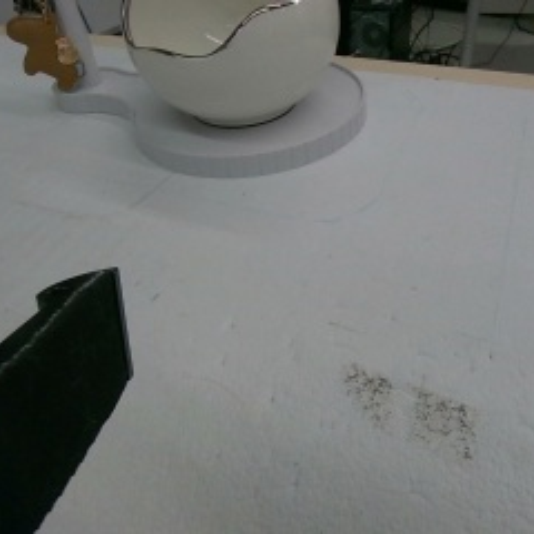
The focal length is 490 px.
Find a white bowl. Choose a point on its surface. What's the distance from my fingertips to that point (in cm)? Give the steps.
Where the fingertips would meet: at (343, 294), depth ≈ 11.2 cm
White bowl: at (230, 56), depth ≈ 25.8 cm
Ahead = object depth − fingertip depth = 25.8 − 11.2 = 14.6 cm
Right of the fingertips ≈ -4.9 cm
Down from the fingertips ≈ -11.8 cm
Total distance = √(ahead² + right² + down²) = √(14.6² + (-4.9)² + (-11.8)²) = 19.4 cm
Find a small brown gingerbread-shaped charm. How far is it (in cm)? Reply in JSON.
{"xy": [50, 58], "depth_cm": 35.6}
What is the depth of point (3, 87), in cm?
43.2
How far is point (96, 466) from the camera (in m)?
0.169
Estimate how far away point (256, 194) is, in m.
0.284
